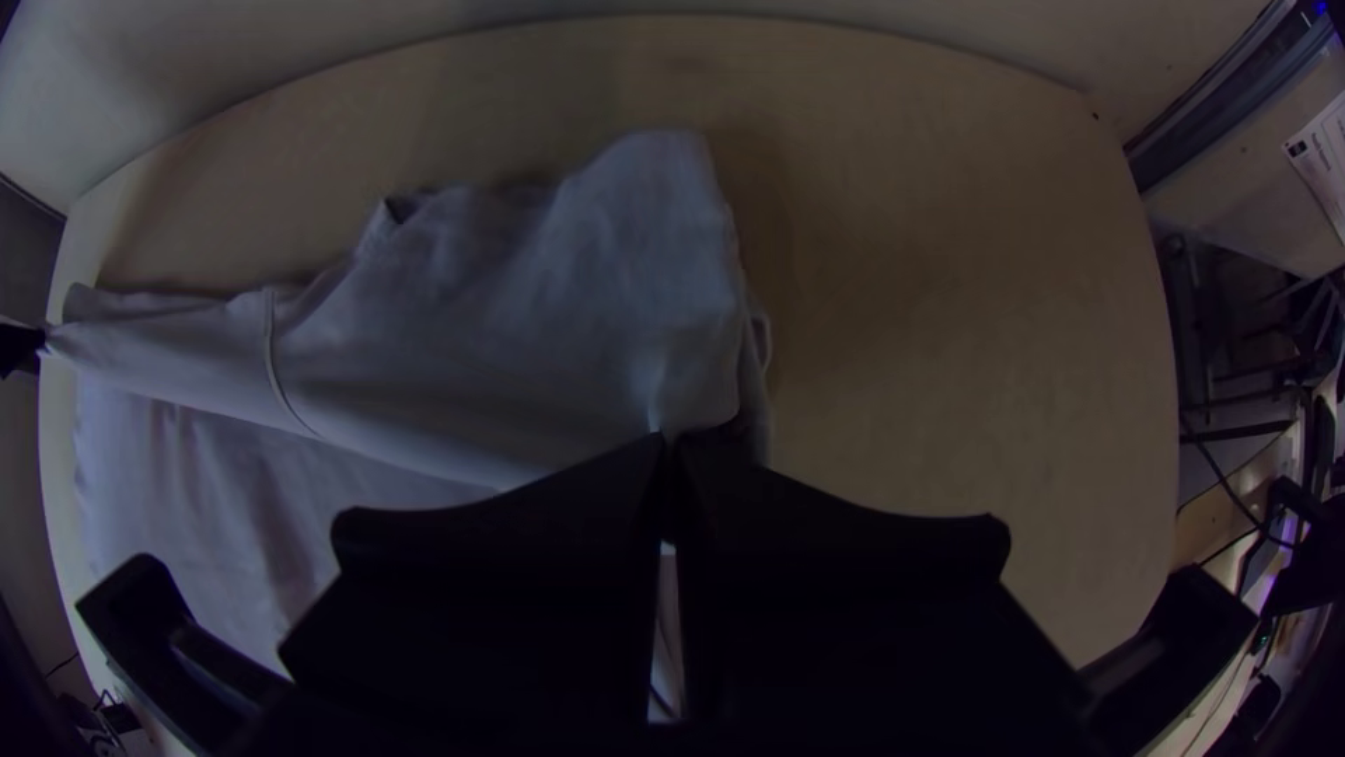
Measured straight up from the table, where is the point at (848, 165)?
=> 0 inches
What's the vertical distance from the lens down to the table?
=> 7 inches
